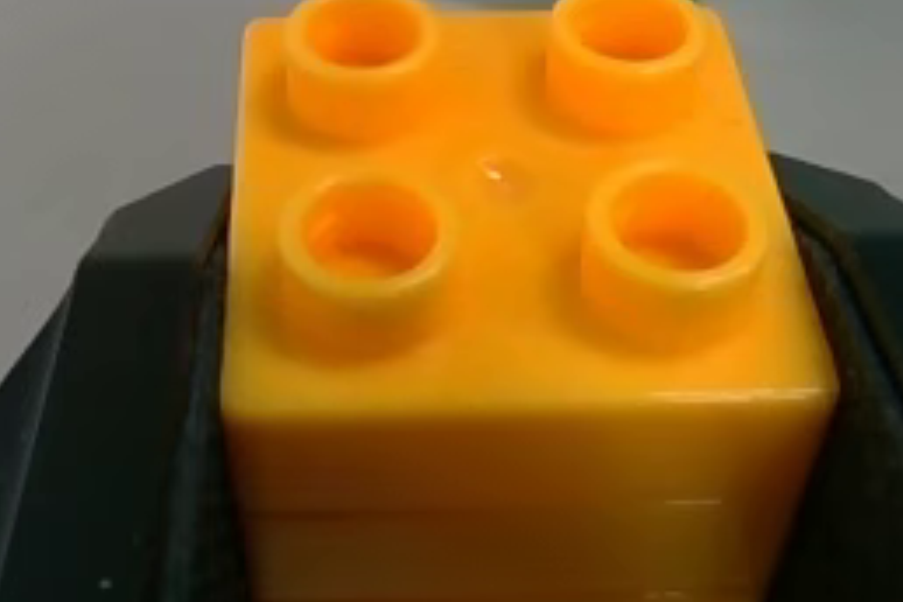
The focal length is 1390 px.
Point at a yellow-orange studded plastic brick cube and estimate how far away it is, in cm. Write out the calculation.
Pixel: (516, 288)
Edges: (232, 244), (796, 259)
Span in the image = √((796 − 232)² + (259 − 244)²) = 564 px
Real span ≈ 3.2 cm
Depth = focal length × real span / span in the image = 1390 × 3.2 / 564 = 7.9 cm
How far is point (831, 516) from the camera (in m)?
0.07
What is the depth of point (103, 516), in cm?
6.3
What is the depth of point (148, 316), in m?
0.08
